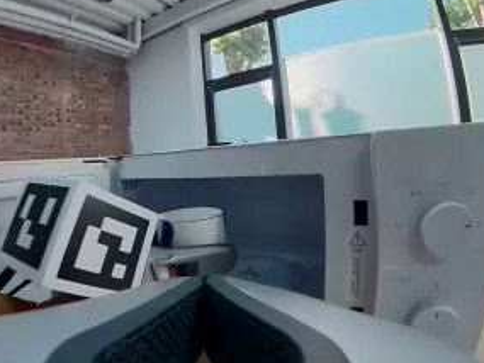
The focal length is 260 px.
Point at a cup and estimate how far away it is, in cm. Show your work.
Pixel: (192, 231)
Endpoints: (171, 229), (222, 225)
Span in the image = √((222 - 171)² + (229 - 225)²) = 51 px
True span ≈ 5.2 cm
Depth = focal length × true span / span in the image = 260 × 5.2 / 51 = 26.5 cm
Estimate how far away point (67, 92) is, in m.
2.753
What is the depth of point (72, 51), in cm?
277.6
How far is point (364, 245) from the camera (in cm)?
19.4
